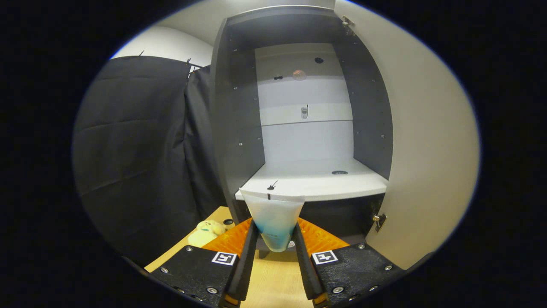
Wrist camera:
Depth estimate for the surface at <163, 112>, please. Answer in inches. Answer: 26.1 in
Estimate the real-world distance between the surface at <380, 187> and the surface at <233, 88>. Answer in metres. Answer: 0.422 m
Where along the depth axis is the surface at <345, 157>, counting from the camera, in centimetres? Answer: 47.8 cm
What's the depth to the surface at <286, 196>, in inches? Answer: 3.6 in
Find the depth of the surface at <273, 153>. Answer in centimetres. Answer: 52.2 cm
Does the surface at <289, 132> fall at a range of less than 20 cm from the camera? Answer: nope
